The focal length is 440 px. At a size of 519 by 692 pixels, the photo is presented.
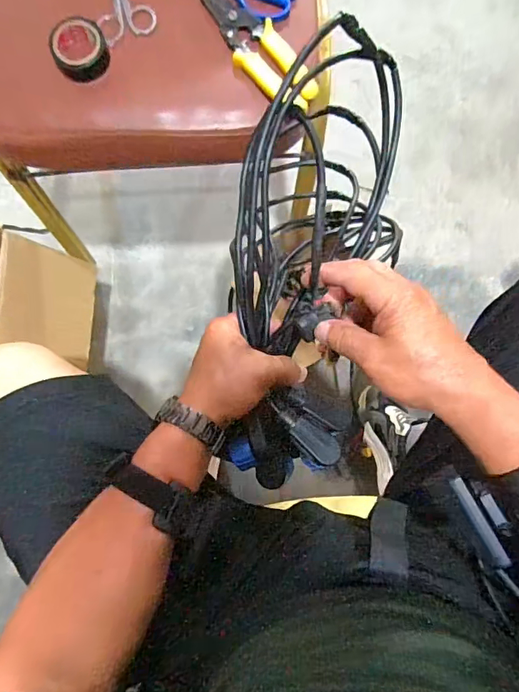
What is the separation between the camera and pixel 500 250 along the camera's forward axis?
91.0cm

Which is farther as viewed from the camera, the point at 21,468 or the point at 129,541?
the point at 21,468

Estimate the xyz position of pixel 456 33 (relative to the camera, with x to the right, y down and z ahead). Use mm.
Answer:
(426, -673, 994)

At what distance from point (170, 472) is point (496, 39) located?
3.826ft

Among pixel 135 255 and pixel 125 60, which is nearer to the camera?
pixel 125 60

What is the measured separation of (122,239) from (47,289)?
31.7 centimetres

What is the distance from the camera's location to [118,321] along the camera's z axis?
84.5 cm

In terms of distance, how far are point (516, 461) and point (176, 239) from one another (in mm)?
758

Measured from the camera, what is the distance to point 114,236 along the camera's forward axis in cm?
90.3

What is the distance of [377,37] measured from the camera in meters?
0.972

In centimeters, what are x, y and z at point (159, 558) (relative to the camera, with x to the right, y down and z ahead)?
(-7.4, 15.6, 31.3)

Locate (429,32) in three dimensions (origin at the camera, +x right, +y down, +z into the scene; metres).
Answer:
(0.365, -0.670, 0.987)

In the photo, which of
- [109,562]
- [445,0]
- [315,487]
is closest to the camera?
[109,562]

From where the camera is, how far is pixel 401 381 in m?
0.302

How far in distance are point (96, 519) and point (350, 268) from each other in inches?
10.29

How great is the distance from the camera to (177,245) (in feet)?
2.897

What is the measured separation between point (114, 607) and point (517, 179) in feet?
3.395

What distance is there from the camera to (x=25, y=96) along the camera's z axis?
1.504 feet

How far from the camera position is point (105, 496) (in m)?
0.328

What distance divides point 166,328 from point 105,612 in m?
0.602

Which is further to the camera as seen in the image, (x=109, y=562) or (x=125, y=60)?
(x=125, y=60)

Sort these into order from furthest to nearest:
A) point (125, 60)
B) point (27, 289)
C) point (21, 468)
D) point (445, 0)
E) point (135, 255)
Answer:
point (445, 0) → point (135, 255) → point (27, 289) → point (125, 60) → point (21, 468)

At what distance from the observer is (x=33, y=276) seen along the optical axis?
60.0cm
